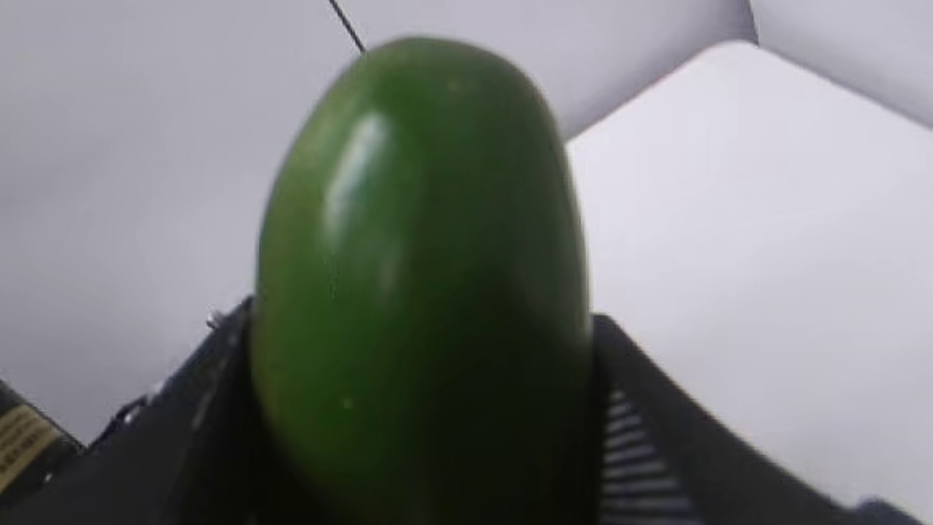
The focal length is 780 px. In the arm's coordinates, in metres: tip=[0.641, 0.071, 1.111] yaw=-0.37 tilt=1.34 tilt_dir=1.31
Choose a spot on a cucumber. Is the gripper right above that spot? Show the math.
Cucumber: pixel (421, 325)
Going straight down, the gripper lands at: (416, 363)
Error right in the image ≈ 0.012 m
Error up in the image ≈ -0.020 m (as if seen from straight overhead; perspective puts the point's pixel above the landing spot)
Image right, in the arm's axes = (cos(yaw), sin(yaw)) = (cos(-0.37), sin(-0.37)) = (0.932, -0.362)
Image up, in the arm's axes = (-sin(yaw), cos(yaw)) = (0.362, 0.932)
Move = error right · image right + error up · image up = 0.012 · (0.932, -0.362) + (-0.020) · (0.362, 0.932) = (0.004, -0.023) m
Target = tip + move = (0.641, 0.071) + (0.004, -0.023) = (0.645, 0.048) m
Length of the move = √(0.004² + (-0.023)²) = 0.023 m
Lined up (within 0.02 m)? 0.023 ≥ 0.02, so no
